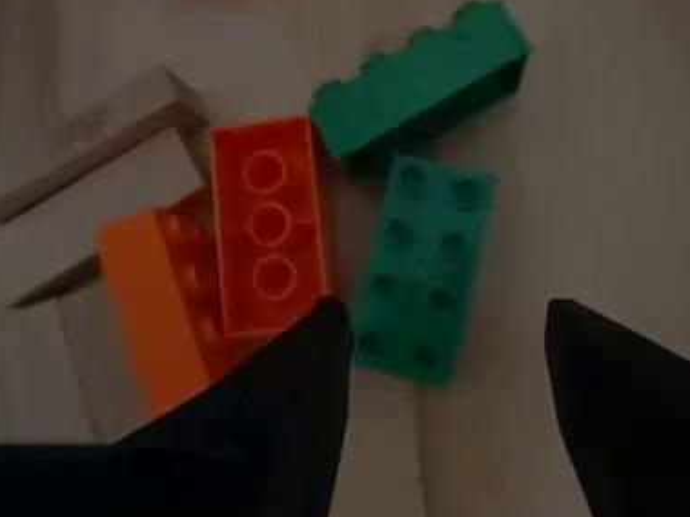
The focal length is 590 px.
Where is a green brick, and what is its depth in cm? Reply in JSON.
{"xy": [437, 202], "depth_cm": 17.4}
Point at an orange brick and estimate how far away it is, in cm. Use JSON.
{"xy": [266, 206], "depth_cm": 17.6}
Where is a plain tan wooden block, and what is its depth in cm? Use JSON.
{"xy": [37, 250], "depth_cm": 18.6}
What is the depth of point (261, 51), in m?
0.21
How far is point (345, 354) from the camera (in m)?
0.09
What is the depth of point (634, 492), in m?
0.07
